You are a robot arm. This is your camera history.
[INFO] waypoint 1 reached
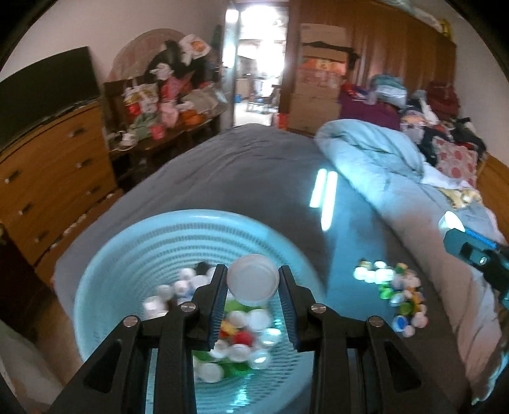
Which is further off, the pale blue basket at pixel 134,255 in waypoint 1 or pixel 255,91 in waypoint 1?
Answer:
pixel 255,91 in waypoint 1
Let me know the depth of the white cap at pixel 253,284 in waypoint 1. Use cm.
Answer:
11.1
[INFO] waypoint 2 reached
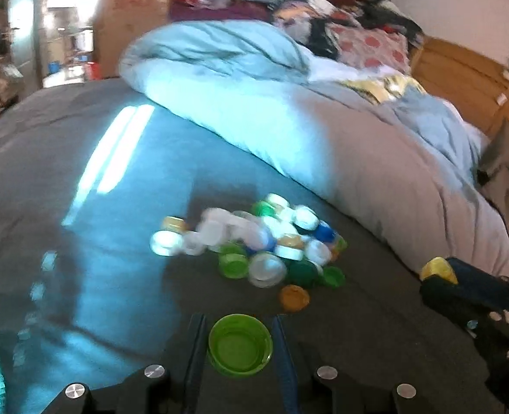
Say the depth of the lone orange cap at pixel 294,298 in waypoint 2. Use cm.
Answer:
27.7
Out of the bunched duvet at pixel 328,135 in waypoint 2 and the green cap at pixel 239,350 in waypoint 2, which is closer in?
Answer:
green cap
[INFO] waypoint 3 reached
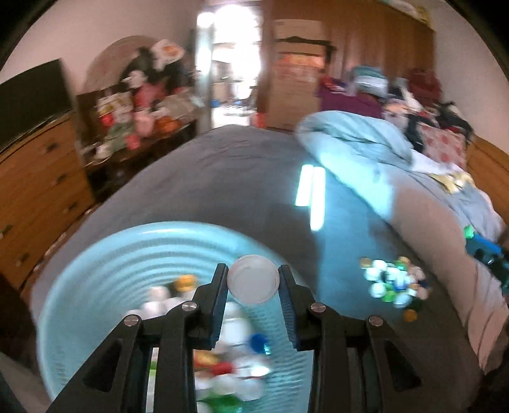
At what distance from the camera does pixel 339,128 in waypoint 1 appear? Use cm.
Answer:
83.0
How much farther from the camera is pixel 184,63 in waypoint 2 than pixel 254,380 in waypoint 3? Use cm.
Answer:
58.3
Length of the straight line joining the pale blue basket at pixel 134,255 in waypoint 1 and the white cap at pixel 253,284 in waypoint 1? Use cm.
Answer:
27.7
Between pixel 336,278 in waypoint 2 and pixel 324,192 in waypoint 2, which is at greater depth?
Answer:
pixel 324,192 in waypoint 2
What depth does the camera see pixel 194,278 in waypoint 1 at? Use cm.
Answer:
34.3
